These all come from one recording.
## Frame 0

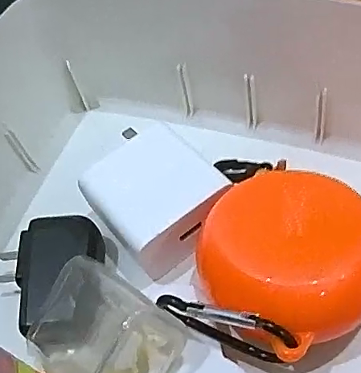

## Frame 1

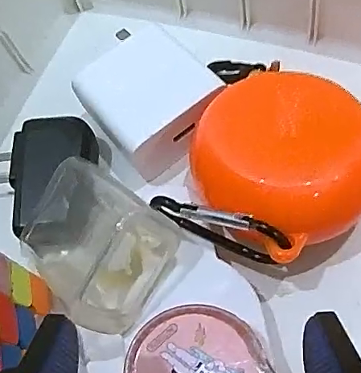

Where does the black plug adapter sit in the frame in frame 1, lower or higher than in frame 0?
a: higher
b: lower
a: higher
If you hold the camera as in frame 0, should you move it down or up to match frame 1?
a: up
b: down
b: down
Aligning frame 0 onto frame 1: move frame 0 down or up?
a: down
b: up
b: up
